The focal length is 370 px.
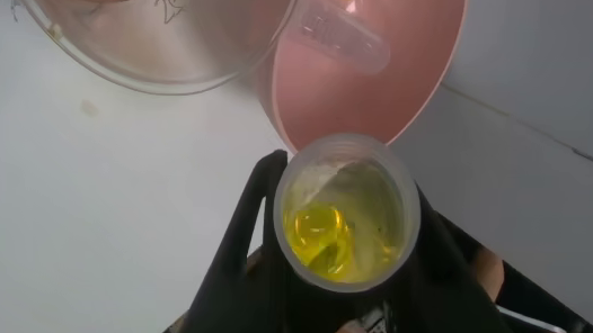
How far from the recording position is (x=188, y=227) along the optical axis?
300 mm

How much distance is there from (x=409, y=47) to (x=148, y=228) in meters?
0.235

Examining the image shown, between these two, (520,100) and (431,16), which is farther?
(520,100)

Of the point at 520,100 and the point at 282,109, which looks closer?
the point at 282,109

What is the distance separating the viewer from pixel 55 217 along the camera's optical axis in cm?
22.6

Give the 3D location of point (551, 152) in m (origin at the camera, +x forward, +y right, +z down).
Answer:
(0.362, 0.255, -0.014)

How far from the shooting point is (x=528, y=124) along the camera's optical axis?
0.362 m

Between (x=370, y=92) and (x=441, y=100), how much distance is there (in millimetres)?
212

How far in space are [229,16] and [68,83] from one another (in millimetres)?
97

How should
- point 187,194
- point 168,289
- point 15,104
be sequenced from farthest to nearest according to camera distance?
point 168,289 → point 187,194 → point 15,104

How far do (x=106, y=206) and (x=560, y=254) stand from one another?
53.5 centimetres

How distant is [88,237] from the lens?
247mm

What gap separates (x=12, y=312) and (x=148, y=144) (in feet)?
0.490

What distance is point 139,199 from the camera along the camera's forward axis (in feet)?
0.839

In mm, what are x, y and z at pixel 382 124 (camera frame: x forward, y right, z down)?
(269, 63, -31)

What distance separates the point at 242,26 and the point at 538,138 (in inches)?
12.29

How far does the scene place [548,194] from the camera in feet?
1.347

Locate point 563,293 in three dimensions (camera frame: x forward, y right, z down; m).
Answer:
(0.525, 0.394, 0.187)

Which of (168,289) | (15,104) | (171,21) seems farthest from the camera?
(168,289)

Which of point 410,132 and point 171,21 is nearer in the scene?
point 171,21

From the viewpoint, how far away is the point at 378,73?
10.87 inches

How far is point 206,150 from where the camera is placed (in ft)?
0.880

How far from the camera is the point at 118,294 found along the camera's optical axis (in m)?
0.293
